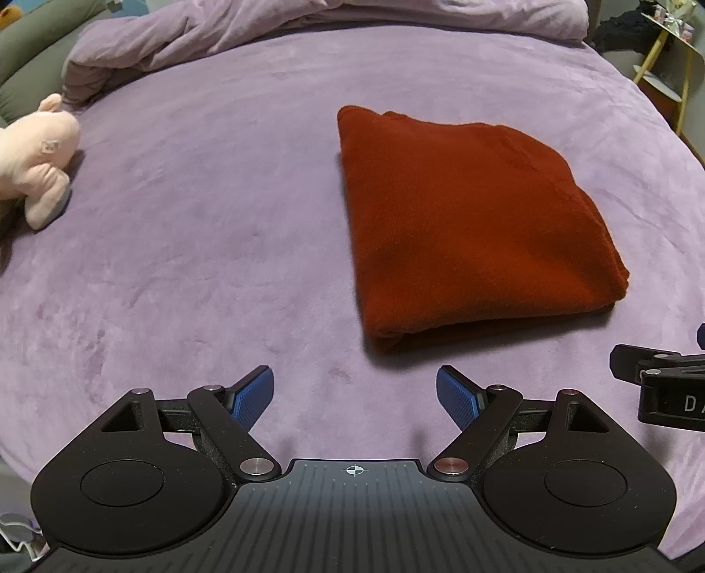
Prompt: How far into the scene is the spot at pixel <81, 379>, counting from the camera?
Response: 248 mm or so.

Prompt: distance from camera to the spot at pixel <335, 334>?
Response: The camera is 247 mm from the spot at pixel <335, 334>.

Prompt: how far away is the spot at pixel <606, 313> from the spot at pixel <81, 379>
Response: Straight line: 508 mm.

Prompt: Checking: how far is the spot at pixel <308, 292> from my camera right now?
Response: Looks like 269 mm.

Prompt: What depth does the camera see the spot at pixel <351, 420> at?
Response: 213 mm.

